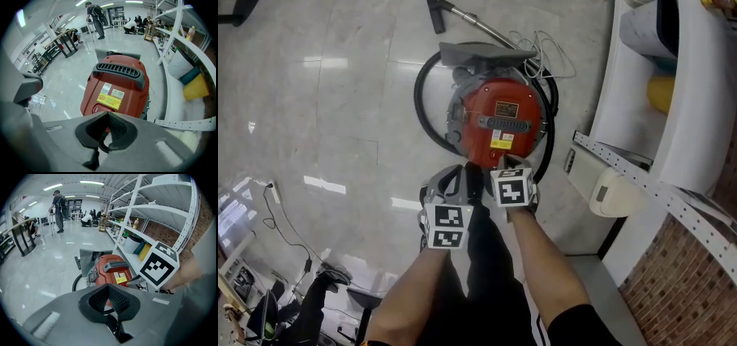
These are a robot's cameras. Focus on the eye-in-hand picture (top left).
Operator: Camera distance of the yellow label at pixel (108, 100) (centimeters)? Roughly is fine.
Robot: About 12 cm
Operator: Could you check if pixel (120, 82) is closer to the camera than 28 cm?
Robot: Yes
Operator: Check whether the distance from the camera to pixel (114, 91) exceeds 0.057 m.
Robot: Yes
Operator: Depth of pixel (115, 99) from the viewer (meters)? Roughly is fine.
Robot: About 0.12 m
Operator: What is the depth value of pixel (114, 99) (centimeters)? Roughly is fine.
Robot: About 12 cm
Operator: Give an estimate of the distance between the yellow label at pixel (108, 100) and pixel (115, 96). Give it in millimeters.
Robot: About 18 mm
